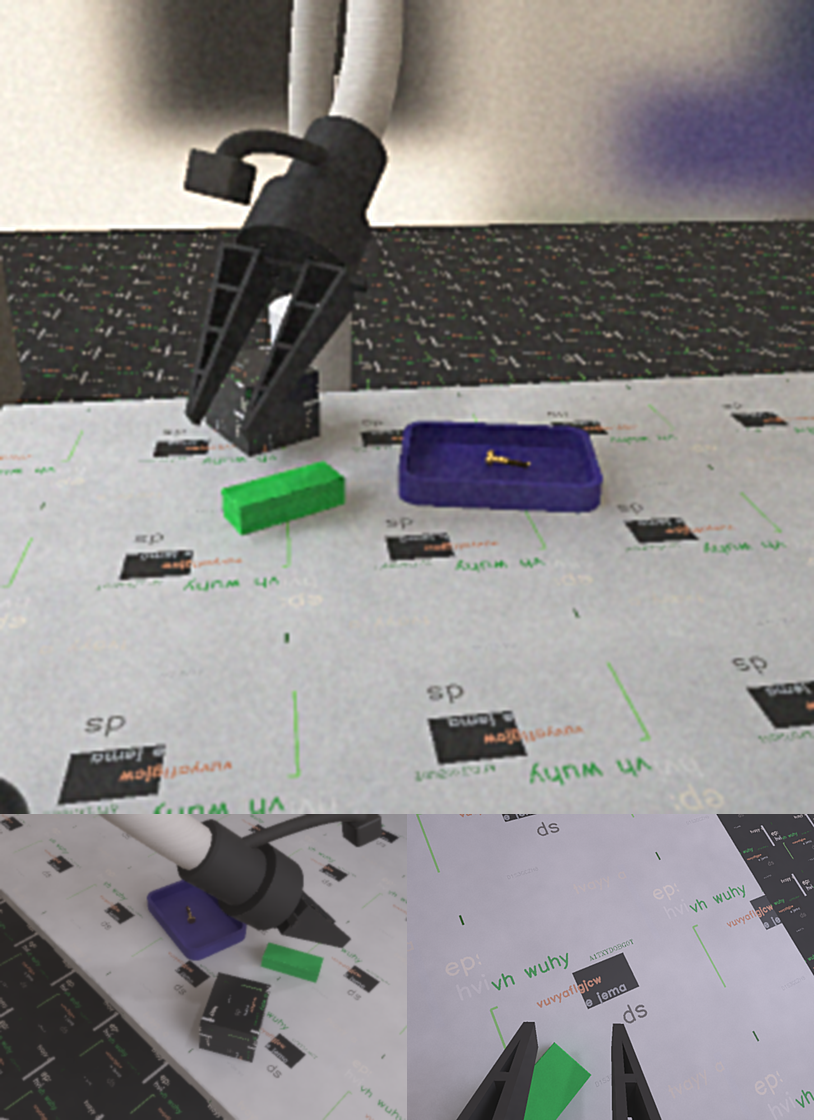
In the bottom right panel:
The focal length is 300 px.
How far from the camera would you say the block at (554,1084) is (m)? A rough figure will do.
roughly 0.17 meters
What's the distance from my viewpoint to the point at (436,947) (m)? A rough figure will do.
roughly 0.21 meters
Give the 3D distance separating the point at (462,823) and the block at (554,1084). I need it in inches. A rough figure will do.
roughly 8 inches
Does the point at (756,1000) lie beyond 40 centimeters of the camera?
no
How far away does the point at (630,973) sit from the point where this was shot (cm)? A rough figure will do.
roughly 22 centimeters
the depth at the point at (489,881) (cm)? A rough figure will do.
roughly 22 centimeters
